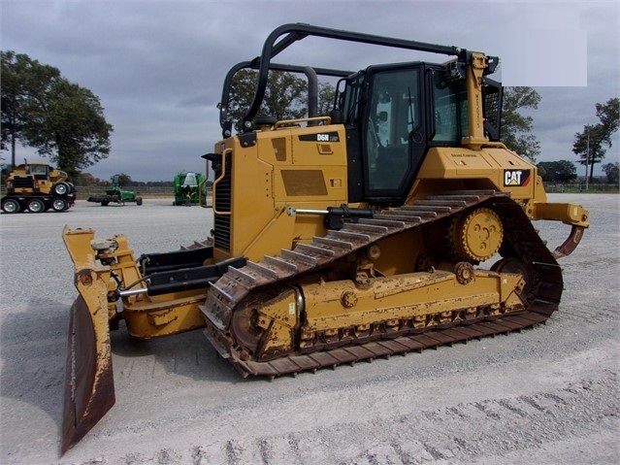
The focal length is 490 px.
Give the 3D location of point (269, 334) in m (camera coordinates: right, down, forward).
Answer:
(-0.37, 0.93, 4.49)

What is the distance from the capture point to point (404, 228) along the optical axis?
4773 millimetres

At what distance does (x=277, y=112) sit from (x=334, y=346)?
23.2 metres

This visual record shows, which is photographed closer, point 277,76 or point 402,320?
point 402,320

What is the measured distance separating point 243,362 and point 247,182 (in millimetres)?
1911

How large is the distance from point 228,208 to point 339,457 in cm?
307

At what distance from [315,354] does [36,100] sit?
52.5 m

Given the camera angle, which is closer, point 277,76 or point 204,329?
point 204,329

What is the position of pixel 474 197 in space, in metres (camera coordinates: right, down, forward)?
(1.73, -0.37, 5.19)

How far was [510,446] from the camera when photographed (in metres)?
3.22

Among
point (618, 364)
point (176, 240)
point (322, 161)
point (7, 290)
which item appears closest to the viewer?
point (618, 364)

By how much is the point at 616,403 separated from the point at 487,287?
2.09 m

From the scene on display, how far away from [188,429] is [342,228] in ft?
8.62

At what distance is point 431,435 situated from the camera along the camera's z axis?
3346mm

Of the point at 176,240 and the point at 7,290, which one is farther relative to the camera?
the point at 176,240

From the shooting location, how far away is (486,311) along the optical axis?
5809 millimetres

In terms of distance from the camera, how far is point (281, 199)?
537 centimetres

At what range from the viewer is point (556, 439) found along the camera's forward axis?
3.29 meters

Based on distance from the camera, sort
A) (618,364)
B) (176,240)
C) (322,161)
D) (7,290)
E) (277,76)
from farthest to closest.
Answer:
1. (277,76)
2. (176,240)
3. (7,290)
4. (322,161)
5. (618,364)

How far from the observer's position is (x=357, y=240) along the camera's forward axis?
15.4 feet

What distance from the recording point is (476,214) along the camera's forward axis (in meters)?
5.48

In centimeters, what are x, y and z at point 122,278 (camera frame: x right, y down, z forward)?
(-194, 47, 512)

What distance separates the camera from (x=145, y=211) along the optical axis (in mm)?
25891
